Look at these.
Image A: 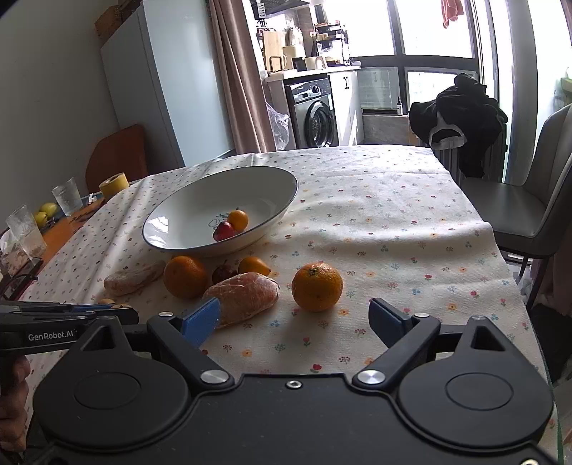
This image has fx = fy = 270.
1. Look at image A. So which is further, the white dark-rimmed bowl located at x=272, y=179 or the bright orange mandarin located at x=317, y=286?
The more distant is the white dark-rimmed bowl.
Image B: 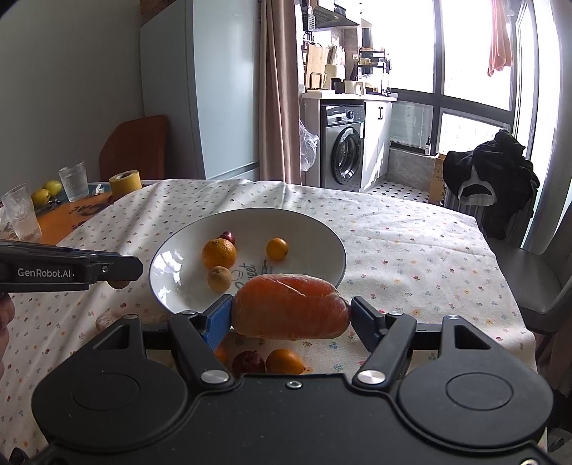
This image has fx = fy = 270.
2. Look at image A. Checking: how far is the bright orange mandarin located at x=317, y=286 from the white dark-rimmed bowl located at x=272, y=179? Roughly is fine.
About 21 centimeters.
